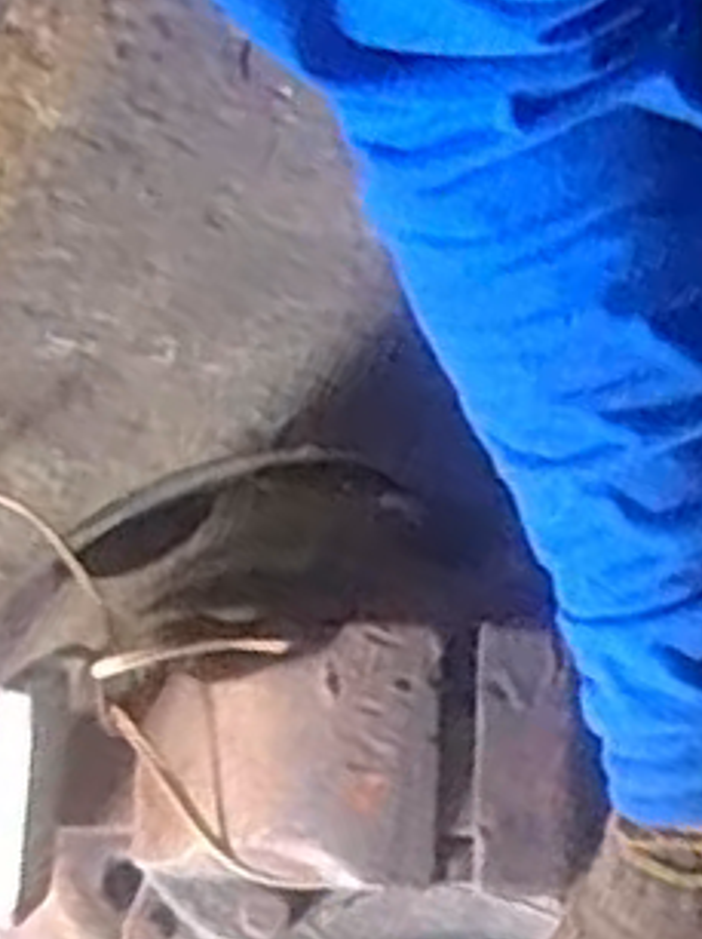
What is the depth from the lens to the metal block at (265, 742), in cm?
87.1
